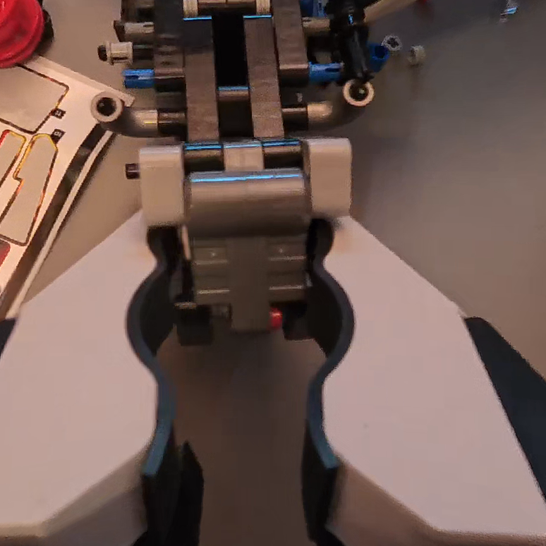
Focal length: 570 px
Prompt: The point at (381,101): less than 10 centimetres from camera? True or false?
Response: False

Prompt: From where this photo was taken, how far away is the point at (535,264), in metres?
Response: The point at (535,264) sits about 0.211 metres away.

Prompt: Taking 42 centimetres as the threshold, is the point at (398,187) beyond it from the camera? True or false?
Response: False

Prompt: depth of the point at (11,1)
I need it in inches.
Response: That's 6.7 inches.

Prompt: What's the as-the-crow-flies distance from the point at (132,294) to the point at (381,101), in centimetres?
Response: My estimate is 15.5 centimetres.

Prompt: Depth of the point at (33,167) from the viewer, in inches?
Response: Somewhere near 7.1 inches.

